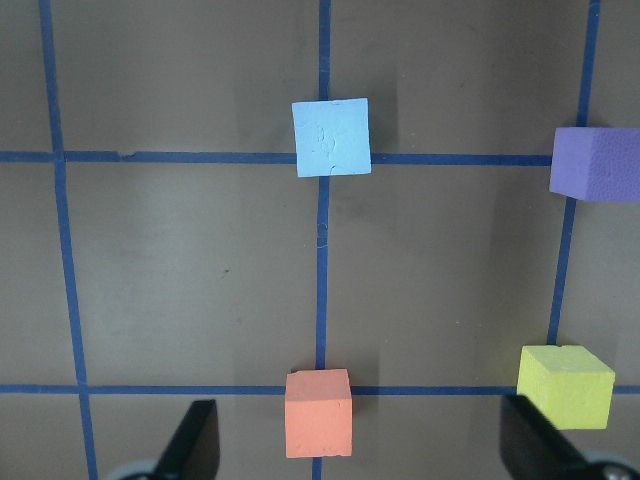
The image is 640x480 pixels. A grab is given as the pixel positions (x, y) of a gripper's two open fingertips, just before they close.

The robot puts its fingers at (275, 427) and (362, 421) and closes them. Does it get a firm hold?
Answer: Yes

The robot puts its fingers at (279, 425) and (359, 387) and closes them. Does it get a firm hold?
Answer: Yes

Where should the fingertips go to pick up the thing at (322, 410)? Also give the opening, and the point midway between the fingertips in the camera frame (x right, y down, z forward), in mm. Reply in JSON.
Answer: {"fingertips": [[275, 412], [360, 407]], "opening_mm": 83, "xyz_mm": [-4, 167, 458]}

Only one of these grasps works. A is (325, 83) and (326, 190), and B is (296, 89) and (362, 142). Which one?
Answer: A

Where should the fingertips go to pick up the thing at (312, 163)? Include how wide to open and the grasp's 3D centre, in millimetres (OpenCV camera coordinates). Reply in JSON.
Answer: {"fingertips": [[284, 141], [376, 134]], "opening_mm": 79, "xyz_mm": [7, -87, 399]}

